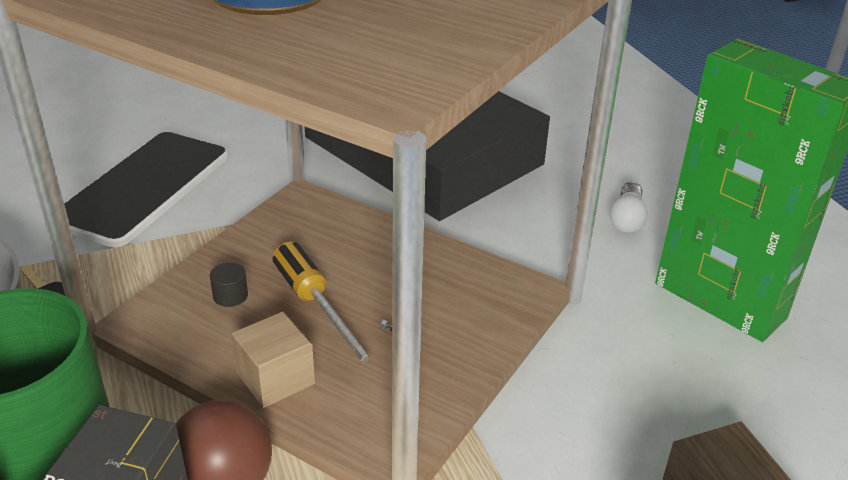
Range to the point at x=532, y=326 (m)?
0.604 m

Compared with the bulb at x=629, y=209, is the cube at x=273, y=359 farther from the camera? Reply YES or NO.
NO

The mug at x=53, y=398 — depth (m)?
0.425 m

